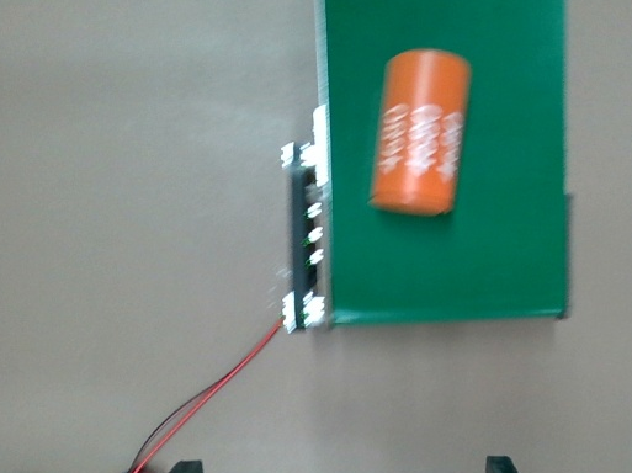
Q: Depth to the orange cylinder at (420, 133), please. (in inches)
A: 11 inches
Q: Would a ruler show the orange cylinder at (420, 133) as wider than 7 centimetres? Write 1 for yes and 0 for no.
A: 0
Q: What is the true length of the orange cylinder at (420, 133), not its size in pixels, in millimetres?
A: 93 millimetres
